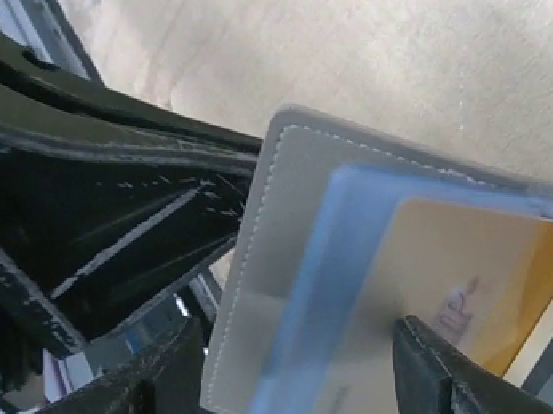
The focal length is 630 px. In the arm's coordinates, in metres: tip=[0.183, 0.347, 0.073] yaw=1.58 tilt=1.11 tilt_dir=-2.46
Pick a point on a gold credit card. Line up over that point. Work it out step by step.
Gold credit card: pixel (451, 301)
Spot straight below the gripper: (306, 325)
Gap right in the image ≈ 0.019 m
Gap up in the image ≈ 0.006 m
Image right, in the arm's axes = (cos(yaw), sin(yaw)) = (cos(1.58), sin(1.58)) = (-0.009, 1.000)
Image up, in the arm's axes = (-sin(yaw), cos(yaw)) = (-1.000, -0.009)
Move = gap right × image right + gap up × image up = 0.019 × (-0.009, 1.000) + 0.006 × (-1.000, -0.009) = (-0.006, 0.019) m
Goal = tip + move = (0.183, 0.347) + (-0.006, 0.019) = (0.177, 0.366) m
Distance to move = √((-0.006)² + 0.019²) = 0.01992 m
Lined up to begin with (within 0.02 m)? 0.01992 < 0.02, so yes
